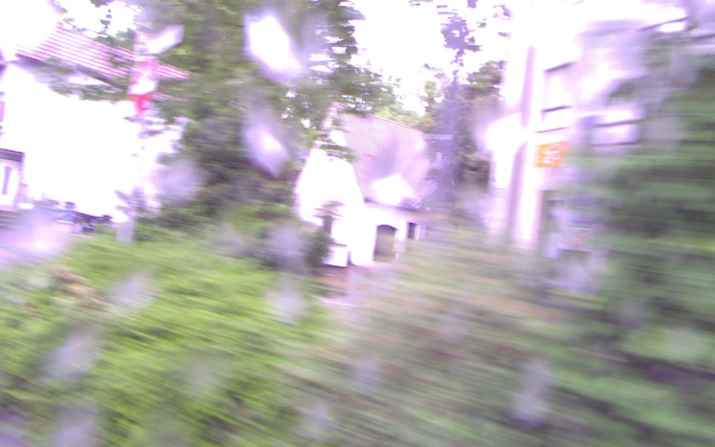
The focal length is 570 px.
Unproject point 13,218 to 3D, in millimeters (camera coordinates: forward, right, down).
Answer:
(26162, -14285, -149)

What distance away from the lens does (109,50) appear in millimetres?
7803

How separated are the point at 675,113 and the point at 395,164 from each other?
36453 mm

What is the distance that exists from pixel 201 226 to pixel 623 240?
5070 mm

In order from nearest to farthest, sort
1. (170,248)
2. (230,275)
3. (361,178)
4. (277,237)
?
(230,275) → (170,248) → (277,237) → (361,178)

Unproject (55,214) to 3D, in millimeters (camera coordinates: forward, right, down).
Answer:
(26260, -12683, -332)

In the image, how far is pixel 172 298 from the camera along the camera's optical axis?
409 centimetres

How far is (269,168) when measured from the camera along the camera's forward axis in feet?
23.1

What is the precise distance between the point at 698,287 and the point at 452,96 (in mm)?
2407

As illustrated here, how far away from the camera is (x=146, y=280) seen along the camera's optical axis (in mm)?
4227

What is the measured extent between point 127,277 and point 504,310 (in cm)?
326

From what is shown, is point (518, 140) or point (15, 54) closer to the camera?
point (518, 140)

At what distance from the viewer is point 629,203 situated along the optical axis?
6.50ft

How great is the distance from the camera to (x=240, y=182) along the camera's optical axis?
6616 millimetres

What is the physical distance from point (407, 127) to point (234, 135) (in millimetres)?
43622

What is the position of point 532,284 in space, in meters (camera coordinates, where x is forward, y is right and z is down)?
(2.63, 0.84, 0.28)

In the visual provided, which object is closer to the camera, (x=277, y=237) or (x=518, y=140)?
(x=277, y=237)

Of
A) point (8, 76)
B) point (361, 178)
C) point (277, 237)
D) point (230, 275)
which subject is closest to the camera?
point (230, 275)

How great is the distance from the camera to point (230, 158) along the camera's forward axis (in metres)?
6.59

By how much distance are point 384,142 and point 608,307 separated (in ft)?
124

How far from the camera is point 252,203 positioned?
6623mm

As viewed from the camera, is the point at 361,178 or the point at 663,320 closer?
the point at 663,320

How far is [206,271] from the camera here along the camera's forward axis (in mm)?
4528
